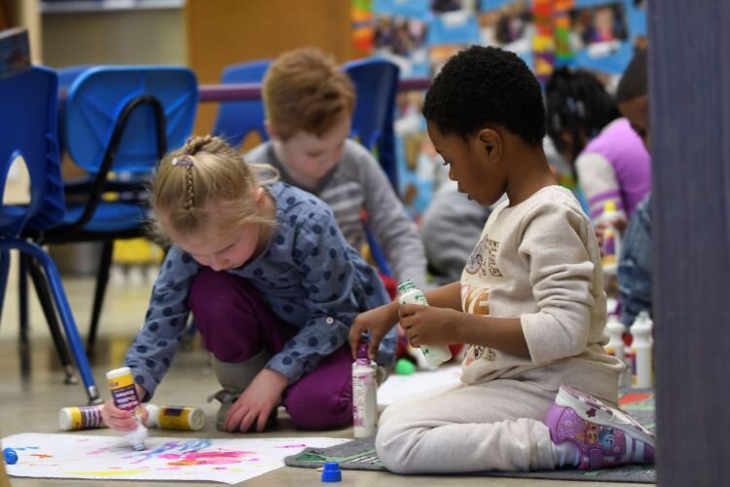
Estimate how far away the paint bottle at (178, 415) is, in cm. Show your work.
Edge pixels: (147, 416), (205, 419)
Physical span ~ 12.4 cm
Span in the image = sqrt((205 - 147)**2 + (419 - 416)**2) = 58 px
Focal length ~ 1820 px
Distance = focal length * physical span / span in the image = 1820 * 12.4 / 58 = 389.1 cm
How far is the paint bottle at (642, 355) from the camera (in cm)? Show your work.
Edge pixels: (641, 312), (643, 389)
Physical span ~ 19.1 cm
Span in the image = sqrt((643 - 641)**2 + (389 - 312)**2) = 77 px
Distance = focal length * physical span / span in the image = 1820 * 19.1 / 77 = 451.5 cm
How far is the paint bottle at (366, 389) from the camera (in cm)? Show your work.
Edge pixels: (365, 341), (364, 438)
Physical span ~ 19.3 cm
Span in the image = sqrt((365 - 364)**2 + (438 - 341)**2) = 97 px
Distance = focal length * physical span / span in the image = 1820 * 19.3 / 97 = 362.1 cm
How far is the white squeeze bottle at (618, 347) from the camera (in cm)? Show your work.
Edge pixels: (611, 315), (622, 387)
Physical span ~ 18.2 cm
Span in the image = sqrt((622 - 611)**2 + (387 - 315)**2) = 73 px
Distance = focal length * physical span / span in the image = 1820 * 18.2 / 73 = 453.8 cm
